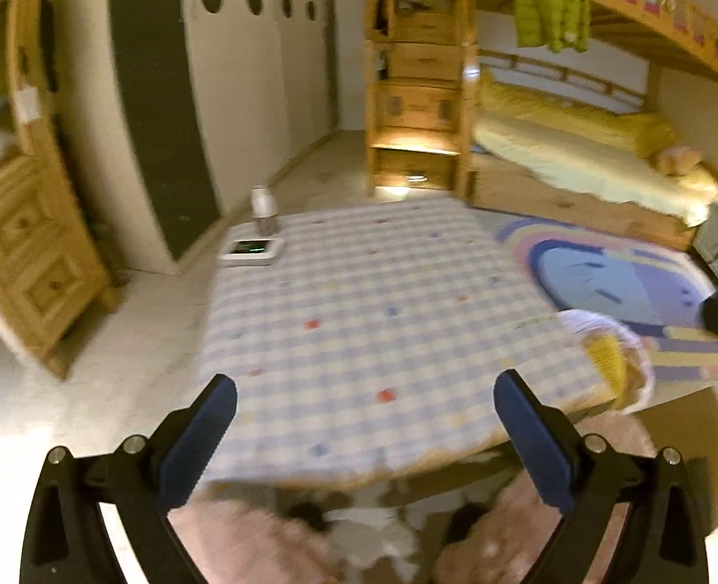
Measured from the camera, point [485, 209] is 1437 mm away.
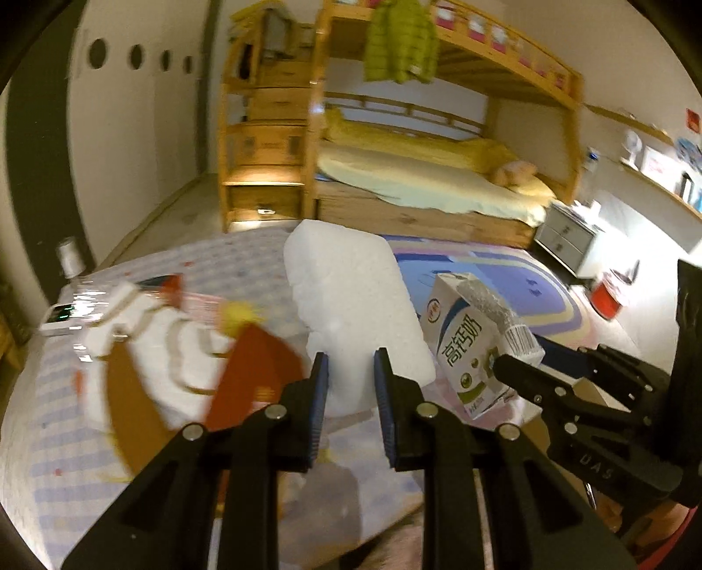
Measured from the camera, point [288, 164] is 1451 mm away.
